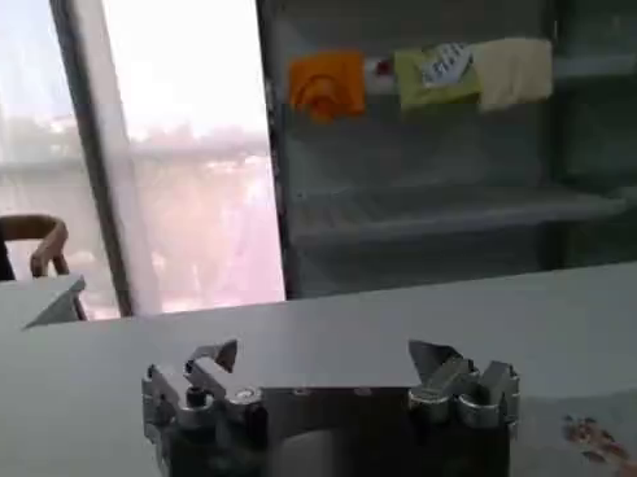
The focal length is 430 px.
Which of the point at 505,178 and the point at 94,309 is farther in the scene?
the point at 94,309

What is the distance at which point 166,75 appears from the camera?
1536mm

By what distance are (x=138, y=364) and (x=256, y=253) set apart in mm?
1282

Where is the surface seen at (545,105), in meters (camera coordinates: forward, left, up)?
(1.458, -0.753, 0.442)

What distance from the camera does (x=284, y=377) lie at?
16.16 inches

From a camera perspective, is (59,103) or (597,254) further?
(59,103)

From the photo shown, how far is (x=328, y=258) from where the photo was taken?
4.951ft

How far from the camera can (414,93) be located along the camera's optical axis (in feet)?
3.392

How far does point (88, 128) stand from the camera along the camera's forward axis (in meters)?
1.568

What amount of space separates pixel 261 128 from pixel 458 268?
2.894ft

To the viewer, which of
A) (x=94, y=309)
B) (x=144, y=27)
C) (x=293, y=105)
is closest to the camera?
(x=293, y=105)

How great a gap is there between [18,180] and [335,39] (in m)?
1.334

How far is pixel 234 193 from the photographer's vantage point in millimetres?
1657

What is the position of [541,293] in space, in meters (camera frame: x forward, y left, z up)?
(0.543, -0.277, -0.069)

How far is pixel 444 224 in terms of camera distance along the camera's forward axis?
3.689ft

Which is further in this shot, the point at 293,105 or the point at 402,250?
the point at 402,250

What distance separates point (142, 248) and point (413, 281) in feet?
3.532

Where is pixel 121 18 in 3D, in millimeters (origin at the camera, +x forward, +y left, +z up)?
(1482, 699, 779)

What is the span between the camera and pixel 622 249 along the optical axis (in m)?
1.234

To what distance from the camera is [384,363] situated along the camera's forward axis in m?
0.422

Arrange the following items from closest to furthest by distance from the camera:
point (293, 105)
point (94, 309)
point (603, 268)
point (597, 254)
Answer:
point (603, 268) < point (293, 105) < point (597, 254) < point (94, 309)

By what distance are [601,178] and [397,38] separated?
744 millimetres

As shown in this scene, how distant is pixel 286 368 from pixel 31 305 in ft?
1.477
